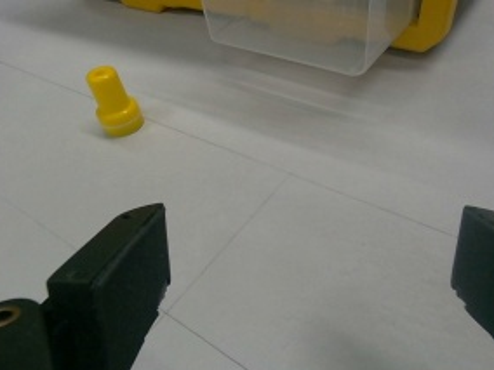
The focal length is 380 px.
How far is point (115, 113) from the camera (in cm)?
22.8
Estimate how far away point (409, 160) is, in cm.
20.0
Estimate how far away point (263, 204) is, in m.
0.190
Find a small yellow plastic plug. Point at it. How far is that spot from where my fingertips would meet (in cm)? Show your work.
Where the fingertips would meet: pixel (305, 230), depth: about 11.2 cm
Small yellow plastic plug: pixel (119, 112), depth: about 22.8 cm
Forward = object depth - fingertip depth = 22.8 - 11.2 = 11.6 cm
Right of the fingertips: about -10.4 cm
Down from the fingertips: about -6.5 cm
Total distance = sqrt(forward^2 + right^2 + down^2) = sqrt(11.6^2 + (-10.4)^2 + (-6.5)^2) = 16.9 cm
